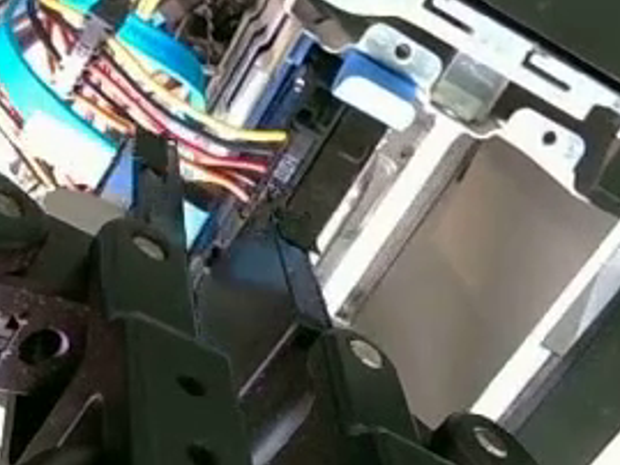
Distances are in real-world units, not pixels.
> Calculate the distance from point (56, 26) to point (351, 84). Round it. Say it as you would aloud.
Six centimetres
> Tell me the distance from the camera to point (293, 461). Round it. Say it as you would aloud.
Twelve centimetres
> Need depth of point (351, 84) from the camera. Round it. Say it as you would aloud.
Nineteen centimetres
